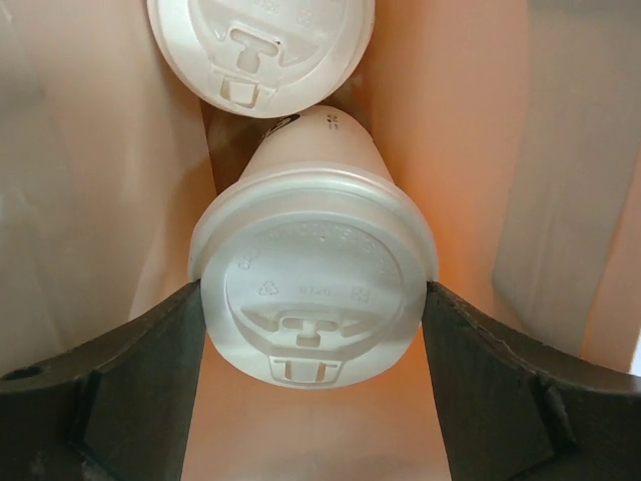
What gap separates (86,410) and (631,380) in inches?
3.43

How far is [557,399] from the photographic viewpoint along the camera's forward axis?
6.4 cm

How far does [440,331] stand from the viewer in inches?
4.91

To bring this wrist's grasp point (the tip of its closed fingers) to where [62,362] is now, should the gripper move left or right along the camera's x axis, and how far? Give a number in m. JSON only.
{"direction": "left", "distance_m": 0.046}

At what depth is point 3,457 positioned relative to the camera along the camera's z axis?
0.179 ft

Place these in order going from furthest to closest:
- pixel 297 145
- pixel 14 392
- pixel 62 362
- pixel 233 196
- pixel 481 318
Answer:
pixel 297 145, pixel 233 196, pixel 481 318, pixel 62 362, pixel 14 392

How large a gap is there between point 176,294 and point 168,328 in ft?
0.072

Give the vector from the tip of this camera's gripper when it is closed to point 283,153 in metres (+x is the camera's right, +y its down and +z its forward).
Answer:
(-0.011, -0.047, 0.000)

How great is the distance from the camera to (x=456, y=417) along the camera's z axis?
11.0cm

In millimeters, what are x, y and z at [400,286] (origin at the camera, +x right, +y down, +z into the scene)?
(25, 15, 139)

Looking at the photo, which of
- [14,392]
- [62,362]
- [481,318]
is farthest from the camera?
[481,318]

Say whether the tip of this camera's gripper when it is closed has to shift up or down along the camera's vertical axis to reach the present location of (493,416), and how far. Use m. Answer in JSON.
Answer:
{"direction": "down", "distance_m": 0.018}

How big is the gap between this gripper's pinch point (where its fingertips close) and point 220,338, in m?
0.037

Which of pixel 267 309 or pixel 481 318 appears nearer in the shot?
pixel 481 318

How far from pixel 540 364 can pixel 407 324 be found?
0.228ft

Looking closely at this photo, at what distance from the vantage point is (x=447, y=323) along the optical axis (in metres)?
0.118

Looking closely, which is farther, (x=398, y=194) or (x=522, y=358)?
(x=398, y=194)

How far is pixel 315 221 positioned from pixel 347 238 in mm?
11

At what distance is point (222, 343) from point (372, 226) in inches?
2.67

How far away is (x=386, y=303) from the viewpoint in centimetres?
14.2

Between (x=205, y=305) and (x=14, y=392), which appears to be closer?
(x=14, y=392)

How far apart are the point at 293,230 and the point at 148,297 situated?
75 mm

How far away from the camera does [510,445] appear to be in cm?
8.0

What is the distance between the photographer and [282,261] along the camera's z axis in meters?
0.134

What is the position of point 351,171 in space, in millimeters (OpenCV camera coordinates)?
(9, -20, 129)

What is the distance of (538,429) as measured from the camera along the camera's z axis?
70 millimetres

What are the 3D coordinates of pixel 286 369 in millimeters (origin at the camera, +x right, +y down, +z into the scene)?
(-12, 47, 158)
